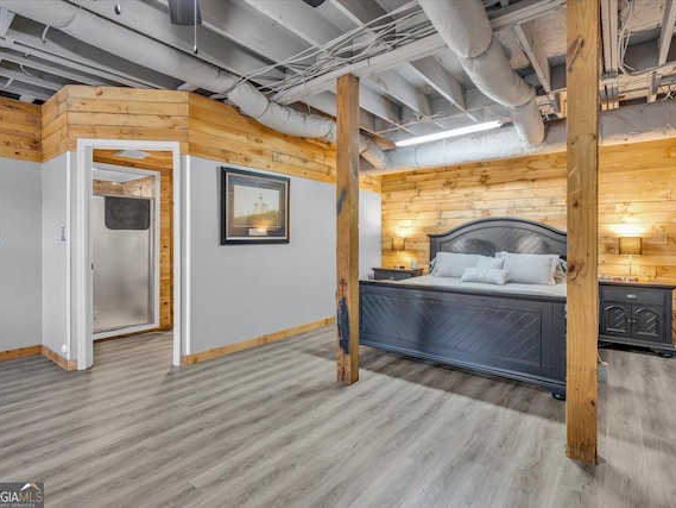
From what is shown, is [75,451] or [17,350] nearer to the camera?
[75,451]

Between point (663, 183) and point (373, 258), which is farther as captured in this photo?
point (373, 258)

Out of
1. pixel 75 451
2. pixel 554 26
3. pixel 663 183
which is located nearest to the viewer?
pixel 75 451

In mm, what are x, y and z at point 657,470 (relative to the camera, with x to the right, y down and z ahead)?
(1752, 1185, 1965)

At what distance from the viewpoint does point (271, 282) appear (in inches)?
181

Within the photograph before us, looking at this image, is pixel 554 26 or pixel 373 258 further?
pixel 373 258

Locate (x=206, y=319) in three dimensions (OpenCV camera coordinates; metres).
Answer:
(-1.38, 0.68, 3.89)

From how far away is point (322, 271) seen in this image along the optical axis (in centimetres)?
538

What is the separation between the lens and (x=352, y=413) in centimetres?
270

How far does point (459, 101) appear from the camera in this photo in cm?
395

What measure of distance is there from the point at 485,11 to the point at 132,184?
16.3 ft

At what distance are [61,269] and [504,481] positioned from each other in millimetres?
4320

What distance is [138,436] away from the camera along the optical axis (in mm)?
2420

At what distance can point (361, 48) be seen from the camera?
2995 millimetres

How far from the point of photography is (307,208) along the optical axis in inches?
202

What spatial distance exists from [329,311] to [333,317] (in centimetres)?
13

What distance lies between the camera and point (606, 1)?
2.27 metres

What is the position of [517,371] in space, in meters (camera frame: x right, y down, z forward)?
(1.52, 1.00, 3.07)

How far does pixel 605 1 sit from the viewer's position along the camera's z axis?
89.3 inches

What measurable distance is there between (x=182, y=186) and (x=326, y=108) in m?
1.78

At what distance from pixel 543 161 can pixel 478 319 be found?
10.3ft

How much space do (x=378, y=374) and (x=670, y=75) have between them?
4040mm

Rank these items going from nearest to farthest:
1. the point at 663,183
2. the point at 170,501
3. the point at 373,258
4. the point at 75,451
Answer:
the point at 170,501
the point at 75,451
the point at 663,183
the point at 373,258
